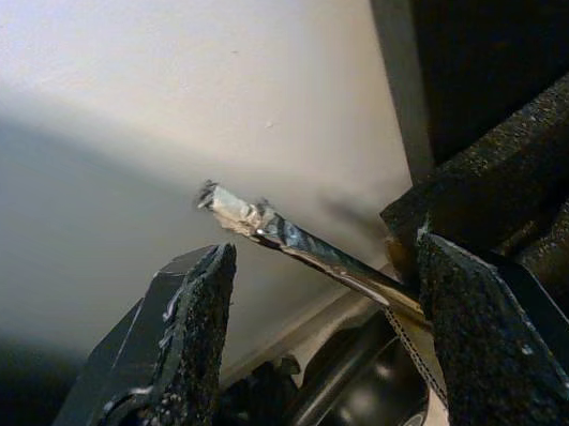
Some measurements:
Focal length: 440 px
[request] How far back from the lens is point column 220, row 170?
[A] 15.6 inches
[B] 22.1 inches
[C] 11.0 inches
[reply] A
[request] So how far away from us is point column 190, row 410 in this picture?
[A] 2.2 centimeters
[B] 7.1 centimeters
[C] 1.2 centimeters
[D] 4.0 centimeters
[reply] B
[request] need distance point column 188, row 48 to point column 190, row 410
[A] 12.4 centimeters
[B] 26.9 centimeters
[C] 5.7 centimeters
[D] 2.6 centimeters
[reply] B
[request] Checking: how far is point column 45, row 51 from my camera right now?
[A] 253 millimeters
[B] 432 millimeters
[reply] A
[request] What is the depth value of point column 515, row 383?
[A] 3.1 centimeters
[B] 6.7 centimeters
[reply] B
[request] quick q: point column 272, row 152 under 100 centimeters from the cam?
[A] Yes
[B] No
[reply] A
